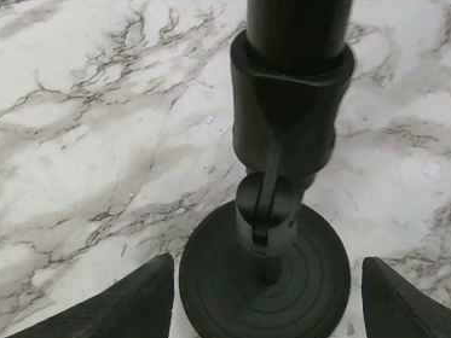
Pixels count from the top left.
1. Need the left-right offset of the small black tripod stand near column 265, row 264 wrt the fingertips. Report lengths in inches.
0.3 inches to the left
